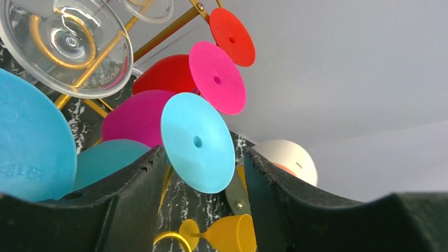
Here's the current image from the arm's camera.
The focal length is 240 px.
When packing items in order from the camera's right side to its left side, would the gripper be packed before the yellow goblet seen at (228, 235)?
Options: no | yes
no

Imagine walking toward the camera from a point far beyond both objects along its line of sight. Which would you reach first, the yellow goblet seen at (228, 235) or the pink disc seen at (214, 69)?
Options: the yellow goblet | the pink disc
the yellow goblet

